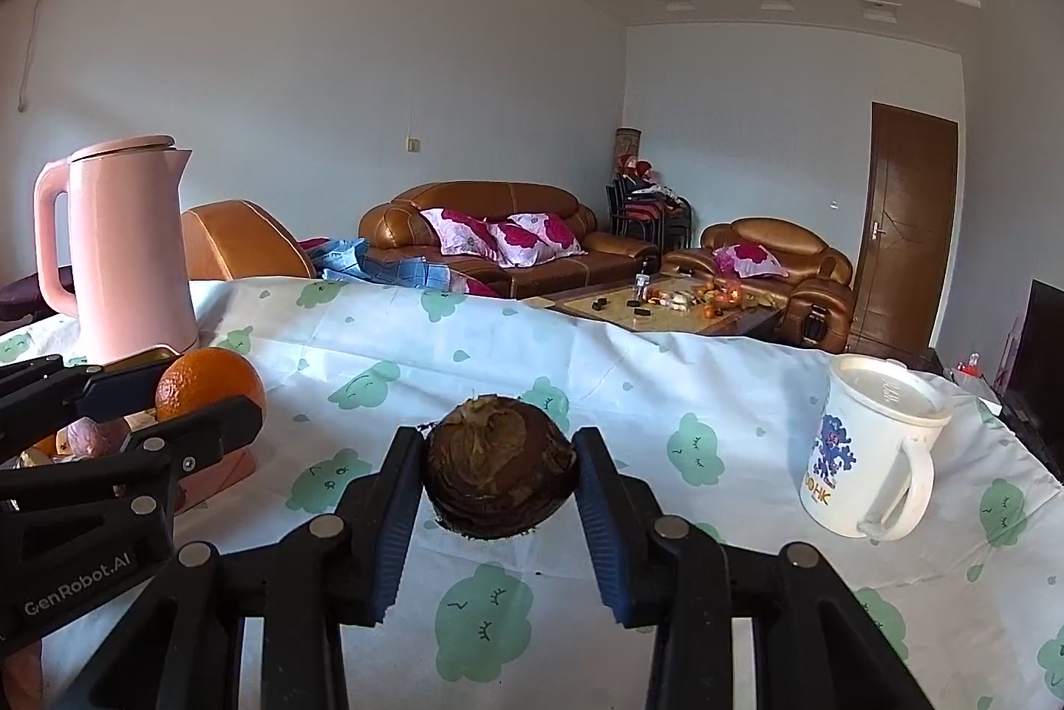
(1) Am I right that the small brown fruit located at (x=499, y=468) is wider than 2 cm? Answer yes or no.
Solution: yes
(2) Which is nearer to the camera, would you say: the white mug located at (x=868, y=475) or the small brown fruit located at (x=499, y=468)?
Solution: the small brown fruit
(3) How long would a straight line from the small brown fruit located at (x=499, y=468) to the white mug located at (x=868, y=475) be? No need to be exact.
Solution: 0.24 m
